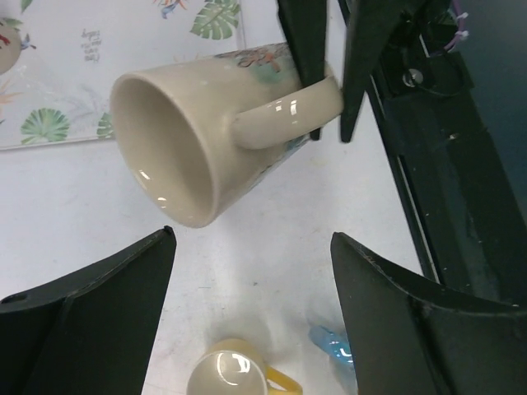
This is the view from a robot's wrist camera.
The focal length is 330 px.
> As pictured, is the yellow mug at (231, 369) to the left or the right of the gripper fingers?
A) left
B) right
A
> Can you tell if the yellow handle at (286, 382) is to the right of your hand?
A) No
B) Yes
B
